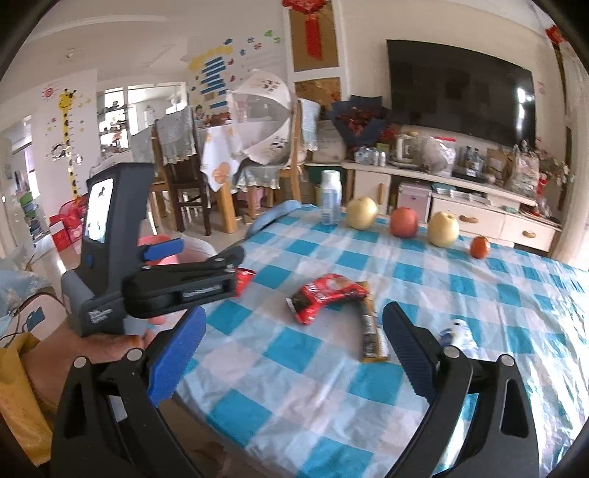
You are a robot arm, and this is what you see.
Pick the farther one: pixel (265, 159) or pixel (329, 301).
pixel (265, 159)
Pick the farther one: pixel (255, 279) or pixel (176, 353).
pixel (255, 279)
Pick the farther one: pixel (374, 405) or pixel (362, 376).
pixel (362, 376)
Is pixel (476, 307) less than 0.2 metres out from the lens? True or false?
false
